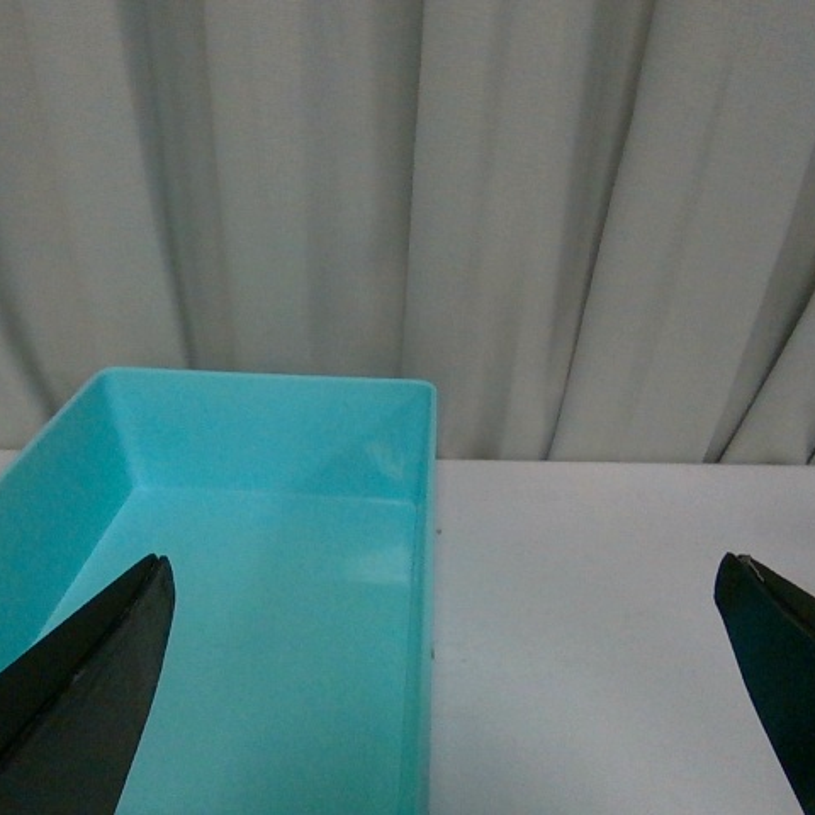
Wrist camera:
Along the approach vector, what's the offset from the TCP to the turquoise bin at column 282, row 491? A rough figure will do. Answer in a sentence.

The approach depth from the fingertips to the turquoise bin at column 282, row 491 is about 35 centimetres.

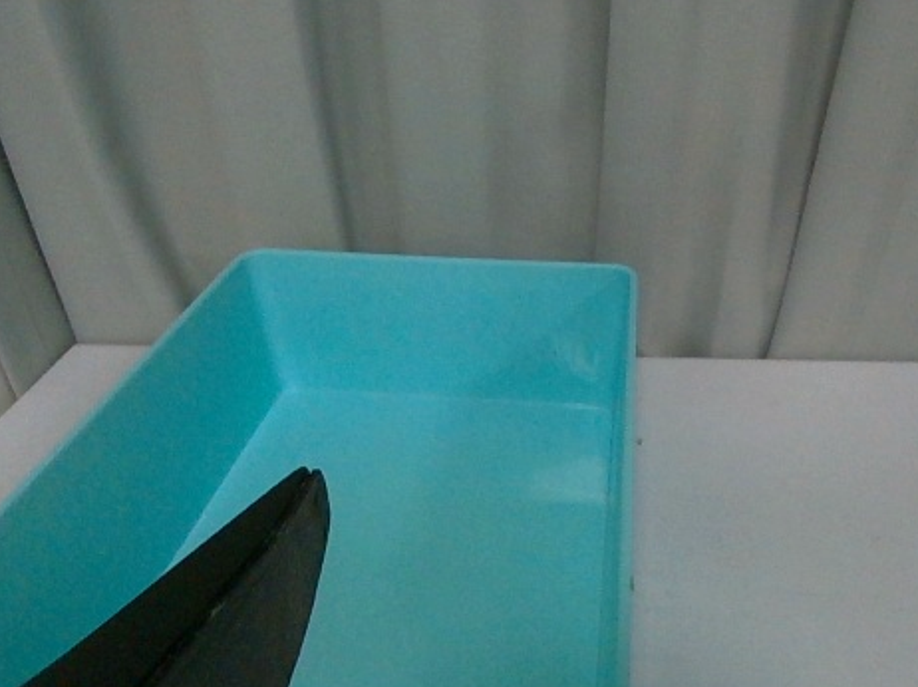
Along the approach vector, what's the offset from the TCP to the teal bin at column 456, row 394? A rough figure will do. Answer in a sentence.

The approach depth from the fingertips to the teal bin at column 456, row 394 is about 35 centimetres.

